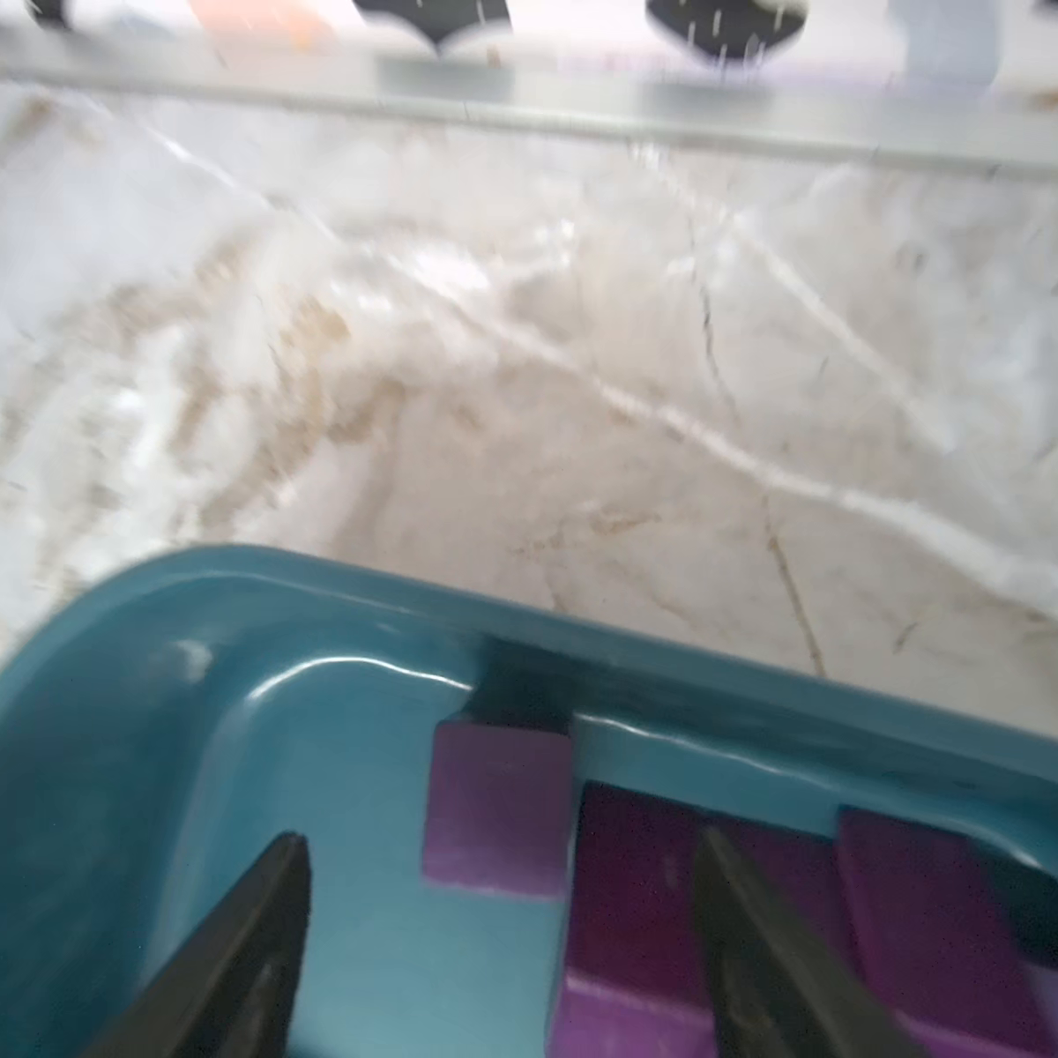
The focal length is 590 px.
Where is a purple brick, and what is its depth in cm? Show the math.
Pixel: (500, 787)
Endpoints: (428, 803), (571, 817)
Size in pixels = √((571 - 428)² + (817 - 803)²) = 144 px
True size ≈ 3.0 cm
Depth = focal length × true size / size in pixels = 590 × 3.0 / 144 = 12.3 cm
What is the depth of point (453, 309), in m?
0.181
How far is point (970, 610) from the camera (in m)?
0.149
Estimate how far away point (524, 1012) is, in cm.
14.0
